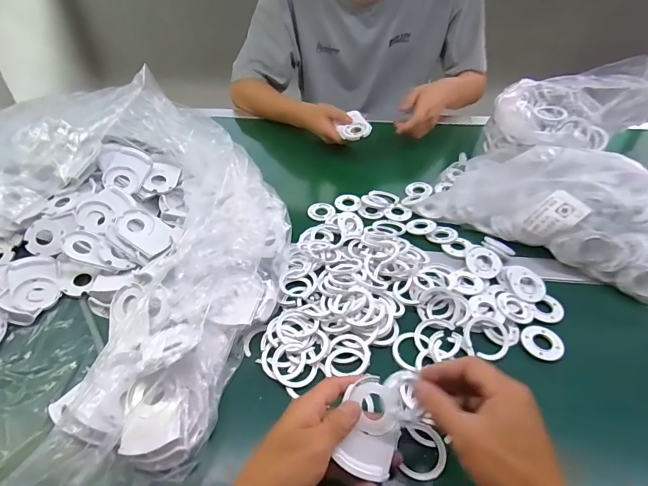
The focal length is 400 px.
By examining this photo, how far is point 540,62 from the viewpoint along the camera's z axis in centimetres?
224.6

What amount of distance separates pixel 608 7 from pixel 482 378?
7.553ft

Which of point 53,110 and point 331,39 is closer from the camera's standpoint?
point 53,110

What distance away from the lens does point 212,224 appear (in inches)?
19.37

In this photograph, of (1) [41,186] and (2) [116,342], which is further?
(1) [41,186]

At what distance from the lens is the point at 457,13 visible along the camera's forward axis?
2.843 ft

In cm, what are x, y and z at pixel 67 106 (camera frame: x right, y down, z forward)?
(-42.8, -22.7, 63.7)

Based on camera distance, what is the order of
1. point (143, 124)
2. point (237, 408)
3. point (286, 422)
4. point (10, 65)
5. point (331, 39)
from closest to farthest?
1. point (286, 422)
2. point (237, 408)
3. point (143, 124)
4. point (331, 39)
5. point (10, 65)

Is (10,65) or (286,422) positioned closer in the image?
(286,422)

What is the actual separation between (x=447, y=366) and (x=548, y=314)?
230mm

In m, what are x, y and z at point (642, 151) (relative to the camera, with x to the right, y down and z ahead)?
(1.590, -0.458, 2.091)

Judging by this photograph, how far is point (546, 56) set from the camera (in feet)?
7.259

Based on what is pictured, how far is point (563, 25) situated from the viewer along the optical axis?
2083 mm

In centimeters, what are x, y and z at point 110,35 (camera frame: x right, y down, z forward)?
(-101.0, -98.1, 181.8)

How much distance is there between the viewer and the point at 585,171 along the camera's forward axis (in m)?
0.572

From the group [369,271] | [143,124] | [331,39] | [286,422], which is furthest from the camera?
[331,39]

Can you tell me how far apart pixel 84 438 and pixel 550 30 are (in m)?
2.608

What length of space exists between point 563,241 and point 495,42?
2232mm

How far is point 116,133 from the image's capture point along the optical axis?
0.671m

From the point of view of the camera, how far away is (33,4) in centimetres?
152.6

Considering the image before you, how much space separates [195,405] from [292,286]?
0.193 meters

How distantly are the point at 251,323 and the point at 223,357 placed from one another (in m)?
0.051

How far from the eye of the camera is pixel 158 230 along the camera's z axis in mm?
564
